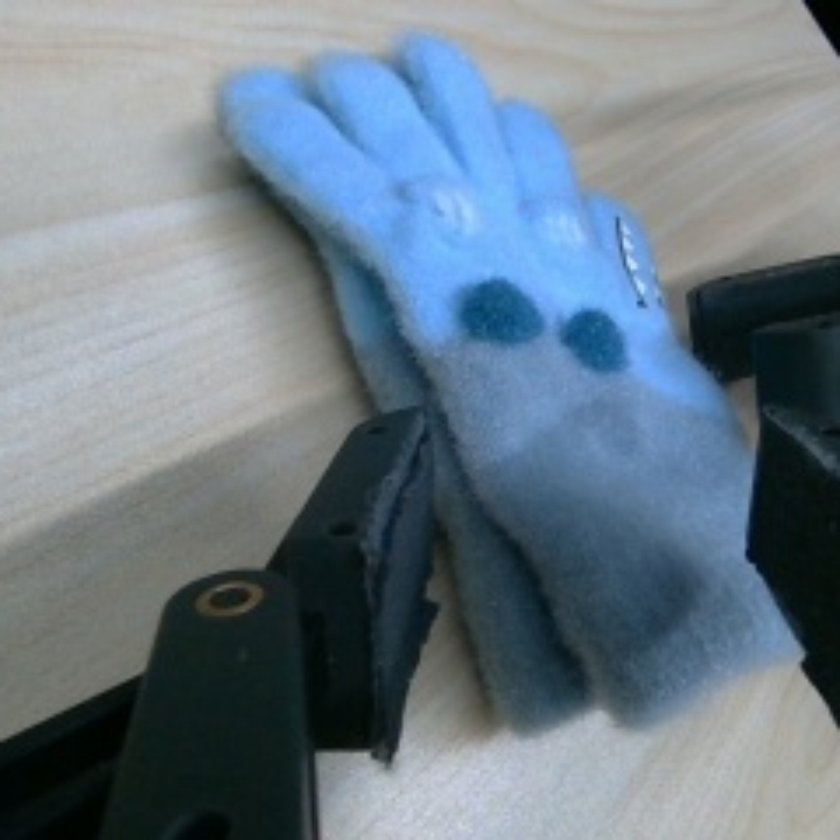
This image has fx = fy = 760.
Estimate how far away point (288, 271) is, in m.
0.13
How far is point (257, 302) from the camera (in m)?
0.12
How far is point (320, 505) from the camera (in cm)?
7.5
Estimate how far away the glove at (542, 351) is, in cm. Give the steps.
Actual size ≈ 12.8 cm
Endpoints: (351, 57), (748, 667)
Apparent size = √((748 - 351)² + (667 - 57)²) = 728 px
Distance = focal length · actual size / apparent size = 760 · 12.8 / 728 = 13.4 cm
